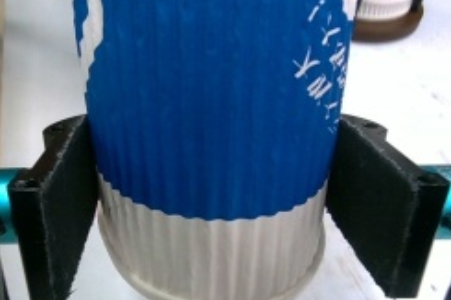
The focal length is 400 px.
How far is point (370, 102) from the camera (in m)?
0.277
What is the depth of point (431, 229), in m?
0.073
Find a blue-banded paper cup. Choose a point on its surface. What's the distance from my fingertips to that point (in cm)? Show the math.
Where the fingertips would meet: at (210, 188), depth ≈ 11.2 cm
Blue-banded paper cup: at (214, 23), depth ≈ 6.6 cm
Ahead = object depth − fingertip depth = 6.6 − 11.2 = -4.6 cm
Right of the fingertips ≈ -0.3 cm
Down from the fingertips ≈ -3.0 cm
Total distance = √(ahead² + right² + down²) = √((-4.6)² + (-0.3)² + (-3.0)²) = 5.5 cm
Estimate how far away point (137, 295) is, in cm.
18.7
